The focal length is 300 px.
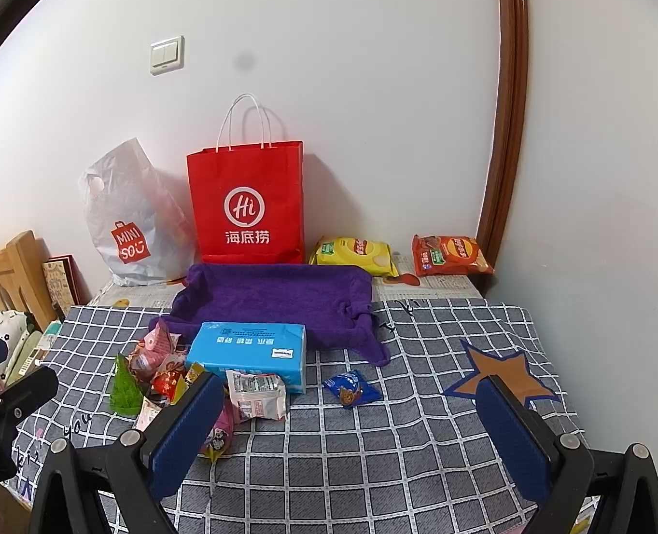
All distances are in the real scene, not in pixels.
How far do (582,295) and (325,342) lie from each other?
0.456 meters

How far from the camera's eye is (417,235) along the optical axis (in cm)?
72.3

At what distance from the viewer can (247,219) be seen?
1.907 ft

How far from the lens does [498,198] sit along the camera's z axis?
0.646m

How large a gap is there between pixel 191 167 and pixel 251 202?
0.477ft

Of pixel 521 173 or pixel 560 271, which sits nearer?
pixel 560 271

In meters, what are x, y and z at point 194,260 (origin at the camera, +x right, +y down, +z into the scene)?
(-0.309, -0.019, 0.635)

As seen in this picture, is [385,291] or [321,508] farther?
[385,291]

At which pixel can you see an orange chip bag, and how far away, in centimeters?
[450,254], 65.8 centimeters

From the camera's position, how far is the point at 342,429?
31.8cm

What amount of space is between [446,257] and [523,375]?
13.45 inches

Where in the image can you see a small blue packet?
[351,387]

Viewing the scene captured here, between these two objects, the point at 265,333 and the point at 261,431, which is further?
the point at 265,333

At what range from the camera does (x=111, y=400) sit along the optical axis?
297mm

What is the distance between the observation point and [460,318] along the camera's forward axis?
0.503 m

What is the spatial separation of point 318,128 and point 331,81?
0.111 metres

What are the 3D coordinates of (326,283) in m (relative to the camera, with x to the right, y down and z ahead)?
(-0.006, 0.033, 0.591)

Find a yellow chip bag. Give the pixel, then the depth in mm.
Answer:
(354,254), 641 mm

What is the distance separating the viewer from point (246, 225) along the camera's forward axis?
0.588 m

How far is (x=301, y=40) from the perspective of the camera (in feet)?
1.650
